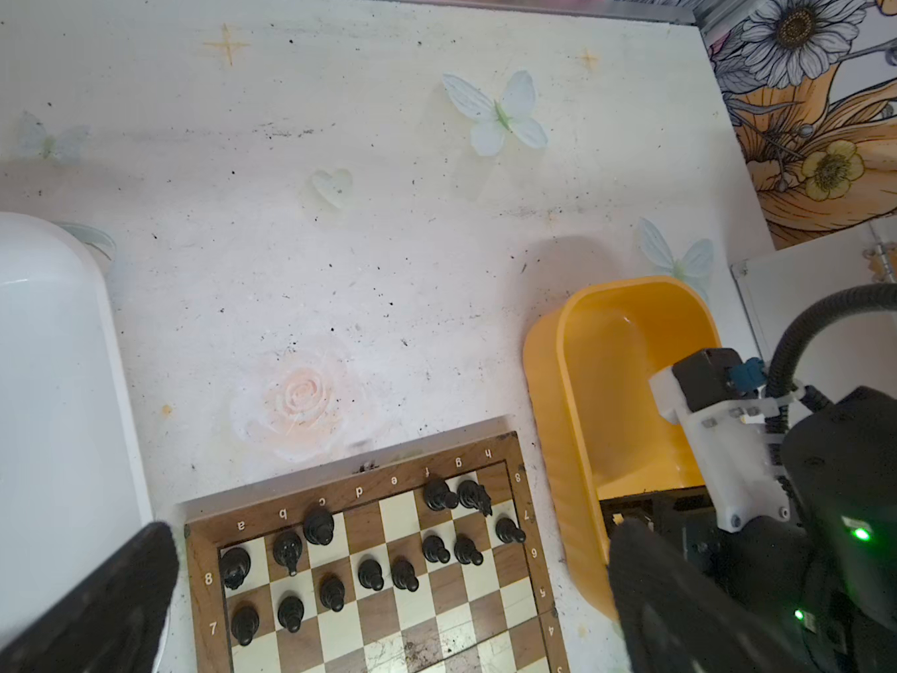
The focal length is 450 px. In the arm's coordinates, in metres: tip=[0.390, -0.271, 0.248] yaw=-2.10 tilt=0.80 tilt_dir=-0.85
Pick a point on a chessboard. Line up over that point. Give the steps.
Chessboard: pixel (374, 593)
Where the gripper would land: (286, 472)
Gap right in the image ≈ 0.060 m
Gap up in the image ≈ -0.070 m
Image right, in the arm's axes = (cos(yaw), sin(yaw)) = (cos(-2.10), sin(-2.10)) = (-0.505, -0.863)
Image up, in the arm's axes = (-sin(yaw), cos(yaw)) = (0.863, -0.505)
Move = gap right * image right + gap up * image up = 0.060 * (-0.505, -0.863) + (-0.070) * (0.863, -0.505) = (-0.091, -0.016) m
Goal = tip + move = (0.390, -0.271) + (-0.091, -0.016) = (0.299, -0.287) m
Length of the move = sqrt((-0.091)^2 + (-0.016)^2) = 0.092 m
Lined up already (within 0.02 m)? 0.092 >= 0.02, so no
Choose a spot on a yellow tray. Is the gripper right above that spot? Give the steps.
Yellow tray: pixel (626, 327)
Where the gripper would land: (286, 472)
Gap right in the image ≈ 0.306 m
Gap up in the image ≈ 0.113 m
Image right, in the arm's axes = (cos(yaw), sin(yaw)) = (cos(-2.10), sin(-2.10)) = (-0.505, -0.863)
Image up, in the arm's axes = (-sin(yaw), cos(yaw)) = (0.863, -0.505)
Move = gap right * image right + gap up * image up = 0.306 * (-0.505, -0.863) + 0.113 * (0.863, -0.505) = (-0.057, -0.321) m
Goal = tip + move = (0.390, -0.271) + (-0.057, -0.321) = (0.333, -0.592) m
Length of the move = sqrt((-0.057)^2 + (-0.321)^2) = 0.326 m
Lined up (within 0.02 m)? 0.326 >= 0.02, so no
